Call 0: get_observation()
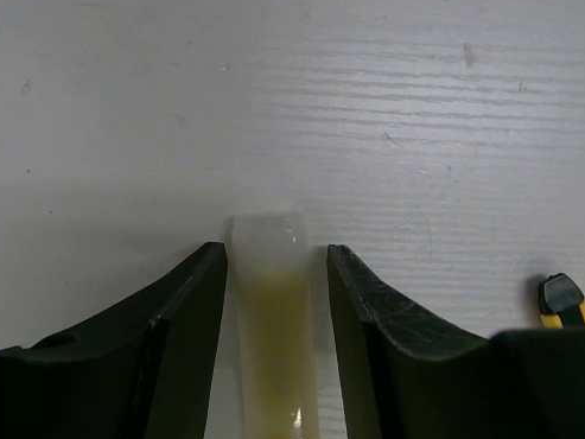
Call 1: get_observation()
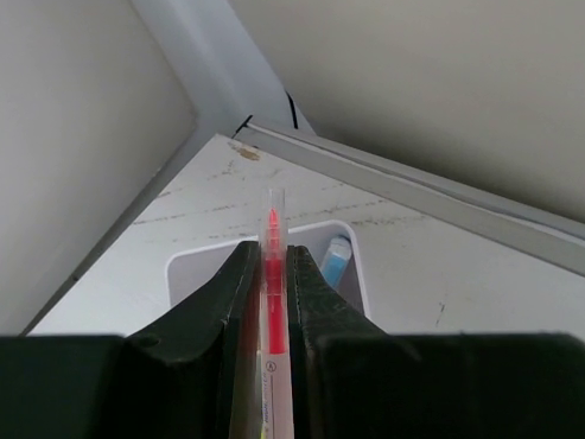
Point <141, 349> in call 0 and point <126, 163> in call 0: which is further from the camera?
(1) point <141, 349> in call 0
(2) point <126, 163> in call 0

(2) point <126, 163> in call 0

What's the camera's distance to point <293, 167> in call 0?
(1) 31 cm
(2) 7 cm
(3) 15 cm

(3) 15 cm

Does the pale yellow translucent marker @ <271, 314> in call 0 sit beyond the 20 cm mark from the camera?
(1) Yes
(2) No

(2) No

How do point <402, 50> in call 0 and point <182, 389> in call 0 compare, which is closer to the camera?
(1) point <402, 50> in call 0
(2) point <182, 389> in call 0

(2) point <182, 389> in call 0

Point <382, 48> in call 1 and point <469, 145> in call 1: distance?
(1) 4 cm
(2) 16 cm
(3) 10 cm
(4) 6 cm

(3) 10 cm

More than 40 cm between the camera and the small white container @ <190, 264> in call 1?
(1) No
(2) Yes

(1) No

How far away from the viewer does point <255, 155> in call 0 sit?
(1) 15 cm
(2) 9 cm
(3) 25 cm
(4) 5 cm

(1) 15 cm

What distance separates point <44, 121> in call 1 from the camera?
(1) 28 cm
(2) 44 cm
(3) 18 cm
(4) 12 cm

(2) 44 cm

